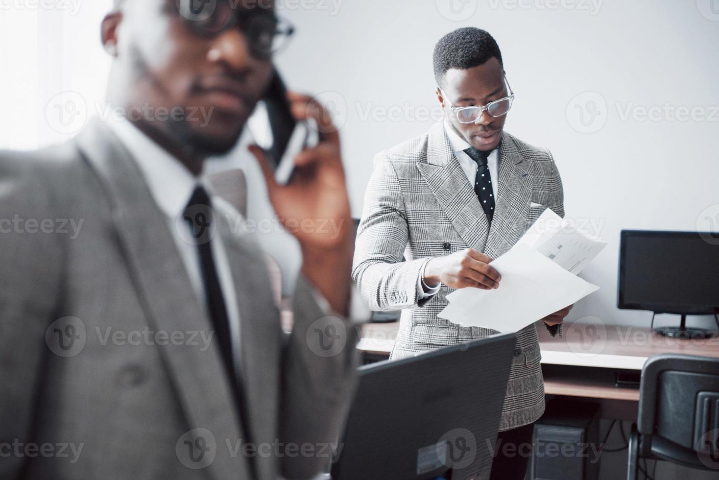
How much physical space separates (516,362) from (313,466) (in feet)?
3.49

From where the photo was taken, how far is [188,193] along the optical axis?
0.46 metres

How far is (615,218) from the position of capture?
120 inches

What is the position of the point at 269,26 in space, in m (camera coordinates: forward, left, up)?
(0.48, 0.07, 0.16)

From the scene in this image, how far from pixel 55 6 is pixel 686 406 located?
209cm

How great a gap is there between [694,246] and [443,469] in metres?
2.36

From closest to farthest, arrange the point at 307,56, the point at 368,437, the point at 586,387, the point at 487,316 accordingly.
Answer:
the point at 368,437, the point at 487,316, the point at 586,387, the point at 307,56

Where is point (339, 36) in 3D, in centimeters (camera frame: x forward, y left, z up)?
(338, 11, 109)

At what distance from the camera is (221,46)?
1.48 ft

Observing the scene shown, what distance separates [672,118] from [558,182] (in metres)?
1.63

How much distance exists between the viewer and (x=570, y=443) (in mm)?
2508

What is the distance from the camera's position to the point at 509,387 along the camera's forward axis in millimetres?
1484

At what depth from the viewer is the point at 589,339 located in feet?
9.17

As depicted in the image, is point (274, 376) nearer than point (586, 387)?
Yes

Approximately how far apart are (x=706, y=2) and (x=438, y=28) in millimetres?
1235

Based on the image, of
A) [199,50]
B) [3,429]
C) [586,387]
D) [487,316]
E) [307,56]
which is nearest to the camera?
[3,429]

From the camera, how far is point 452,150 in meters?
1.60

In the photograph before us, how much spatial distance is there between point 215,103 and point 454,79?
1169 millimetres

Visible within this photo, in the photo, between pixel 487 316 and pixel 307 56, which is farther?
pixel 307 56

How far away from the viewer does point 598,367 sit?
2.72 m

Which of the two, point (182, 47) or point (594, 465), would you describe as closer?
point (182, 47)

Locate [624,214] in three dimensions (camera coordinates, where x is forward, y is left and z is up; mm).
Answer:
(3037, -1277, 124)

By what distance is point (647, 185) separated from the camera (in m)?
3.00
